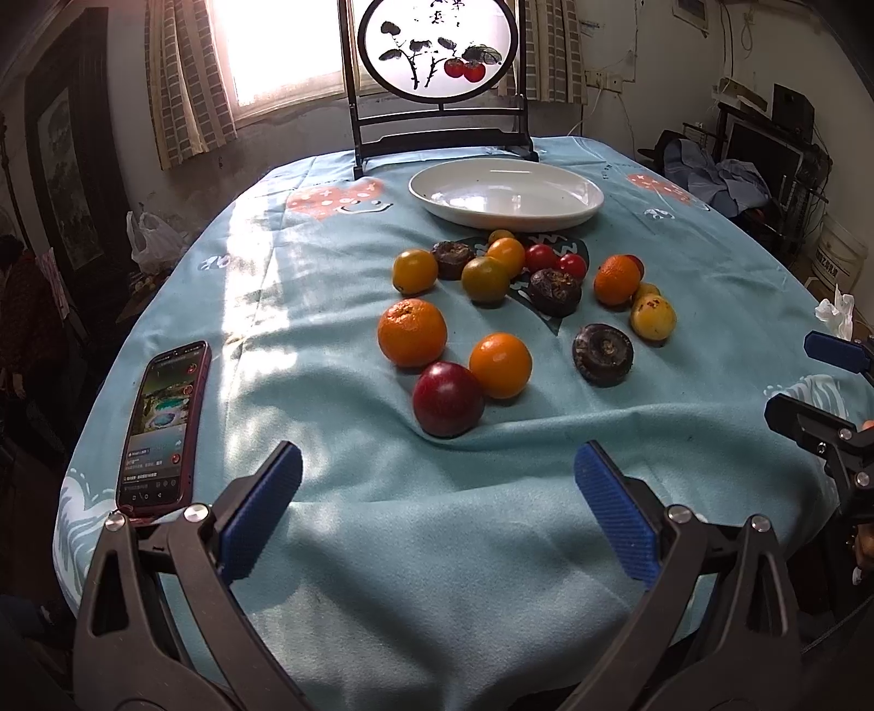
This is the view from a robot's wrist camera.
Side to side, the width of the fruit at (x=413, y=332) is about 0.044 meters.
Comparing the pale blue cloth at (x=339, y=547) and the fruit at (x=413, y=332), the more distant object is the fruit.
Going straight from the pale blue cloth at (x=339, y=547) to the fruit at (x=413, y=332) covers 0.130 meters.
